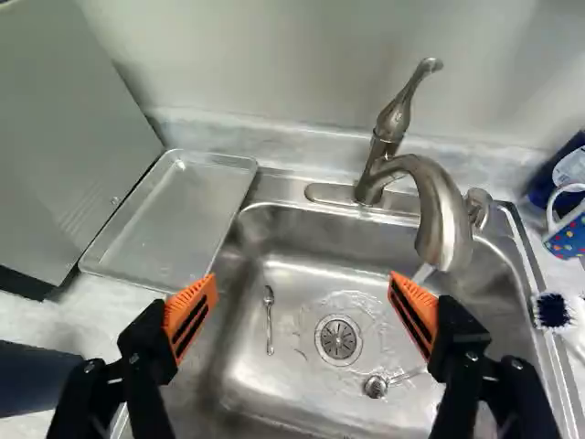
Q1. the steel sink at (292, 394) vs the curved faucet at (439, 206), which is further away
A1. steel sink

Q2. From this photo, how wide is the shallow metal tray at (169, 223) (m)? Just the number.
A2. 0.325

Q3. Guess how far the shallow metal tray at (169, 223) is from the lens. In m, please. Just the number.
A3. 0.444

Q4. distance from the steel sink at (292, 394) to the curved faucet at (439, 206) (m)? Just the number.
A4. 0.479

